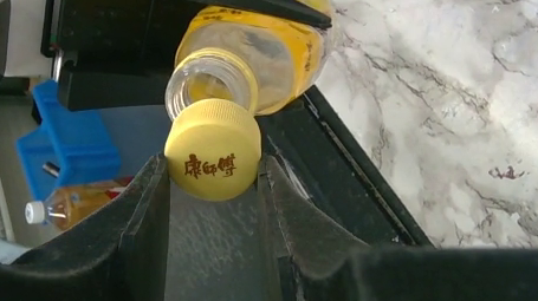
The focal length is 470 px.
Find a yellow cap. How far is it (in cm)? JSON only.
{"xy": [214, 137], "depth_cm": 13.5}
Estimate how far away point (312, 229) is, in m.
0.084
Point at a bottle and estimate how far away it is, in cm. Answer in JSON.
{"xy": [70, 204], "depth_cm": 67.1}
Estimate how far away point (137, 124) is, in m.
0.804
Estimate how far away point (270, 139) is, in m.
0.560
